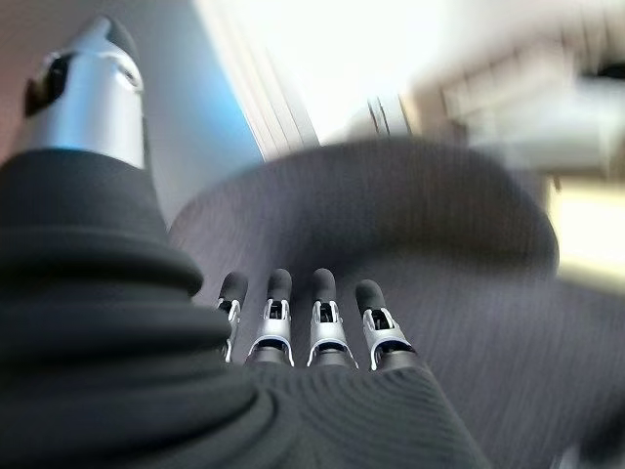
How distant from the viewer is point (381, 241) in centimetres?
84.4

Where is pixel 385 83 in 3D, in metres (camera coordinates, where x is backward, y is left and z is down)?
(-1.794, -0.540, -0.755)

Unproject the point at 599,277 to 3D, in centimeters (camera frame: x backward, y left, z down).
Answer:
(-46.0, -45.7, 9.8)

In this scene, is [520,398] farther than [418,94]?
No

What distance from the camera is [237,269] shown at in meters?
0.684

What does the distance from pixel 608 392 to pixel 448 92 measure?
1872 millimetres

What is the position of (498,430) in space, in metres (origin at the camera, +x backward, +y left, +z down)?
(-0.335, -0.224, 0.238)

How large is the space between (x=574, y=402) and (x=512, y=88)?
6.364 feet

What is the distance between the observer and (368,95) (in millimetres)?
1791

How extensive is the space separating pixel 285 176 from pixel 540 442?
0.719m

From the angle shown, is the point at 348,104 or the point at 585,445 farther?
the point at 348,104

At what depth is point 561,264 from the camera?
51.7 centimetres

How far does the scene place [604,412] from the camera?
1.083 feet

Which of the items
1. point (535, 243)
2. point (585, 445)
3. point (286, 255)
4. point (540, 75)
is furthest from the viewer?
point (540, 75)

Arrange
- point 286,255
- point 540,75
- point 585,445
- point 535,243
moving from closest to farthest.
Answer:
1. point 585,445
2. point 535,243
3. point 286,255
4. point 540,75

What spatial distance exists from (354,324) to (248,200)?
42.9 centimetres

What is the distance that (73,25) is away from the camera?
801 mm

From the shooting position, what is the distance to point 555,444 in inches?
12.62

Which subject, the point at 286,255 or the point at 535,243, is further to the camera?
the point at 286,255

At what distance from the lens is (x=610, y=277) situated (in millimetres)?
453

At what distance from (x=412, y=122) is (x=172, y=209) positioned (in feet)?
5.086

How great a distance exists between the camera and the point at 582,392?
339mm

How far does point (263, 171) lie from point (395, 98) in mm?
1299
